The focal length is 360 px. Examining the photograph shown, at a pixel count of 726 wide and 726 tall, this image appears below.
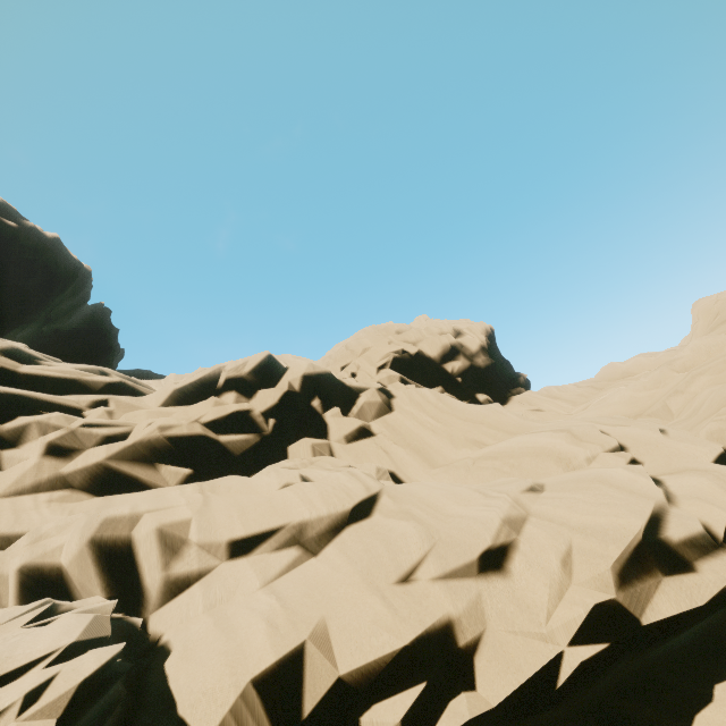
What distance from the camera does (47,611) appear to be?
5102 mm

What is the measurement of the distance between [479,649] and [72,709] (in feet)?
16.1

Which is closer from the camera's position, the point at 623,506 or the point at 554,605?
the point at 554,605

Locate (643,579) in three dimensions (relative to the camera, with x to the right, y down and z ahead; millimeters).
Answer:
(4115, 3167, 5320)

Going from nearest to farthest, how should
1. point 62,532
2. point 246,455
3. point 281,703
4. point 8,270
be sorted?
point 281,703 → point 62,532 → point 246,455 → point 8,270

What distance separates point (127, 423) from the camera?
37.4ft

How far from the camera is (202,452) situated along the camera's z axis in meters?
11.5

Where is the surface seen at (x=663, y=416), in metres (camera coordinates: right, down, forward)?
(10.76, 1.93, 13.02)

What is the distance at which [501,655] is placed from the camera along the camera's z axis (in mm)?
5180

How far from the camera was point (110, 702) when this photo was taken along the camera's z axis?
419cm

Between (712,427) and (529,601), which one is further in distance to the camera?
(712,427)

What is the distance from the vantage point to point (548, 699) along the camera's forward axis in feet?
16.2

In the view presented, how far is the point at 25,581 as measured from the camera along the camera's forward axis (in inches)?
257

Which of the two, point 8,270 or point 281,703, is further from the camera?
point 8,270

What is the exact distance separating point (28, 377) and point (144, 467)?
682 cm

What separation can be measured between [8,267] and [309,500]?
44430mm

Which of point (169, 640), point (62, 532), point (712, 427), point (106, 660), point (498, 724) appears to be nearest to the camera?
point (106, 660)

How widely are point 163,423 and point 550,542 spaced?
10.8 m

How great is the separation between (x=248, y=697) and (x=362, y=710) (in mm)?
1496

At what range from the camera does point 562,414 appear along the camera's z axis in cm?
1858

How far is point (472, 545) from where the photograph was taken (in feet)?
19.2

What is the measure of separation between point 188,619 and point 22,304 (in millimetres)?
44588

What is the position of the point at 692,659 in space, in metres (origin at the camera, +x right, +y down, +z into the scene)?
(4.99, 4.49, 5.50)
